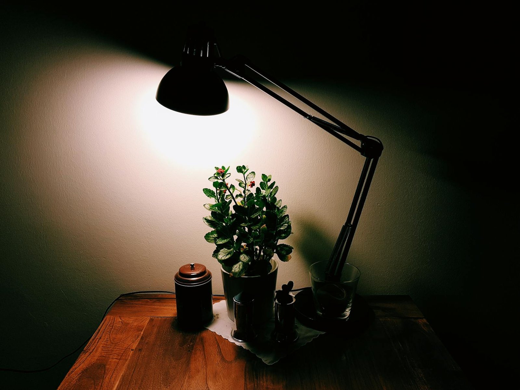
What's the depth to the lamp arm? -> Somewhere near 88.5 centimetres.
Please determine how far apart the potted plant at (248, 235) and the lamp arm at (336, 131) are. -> 30.3 centimetres
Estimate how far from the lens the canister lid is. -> Somewhere near 92.8 centimetres.
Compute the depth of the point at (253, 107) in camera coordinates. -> That's 101.9 centimetres.
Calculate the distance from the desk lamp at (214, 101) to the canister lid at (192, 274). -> Straight line: 40.1 centimetres.
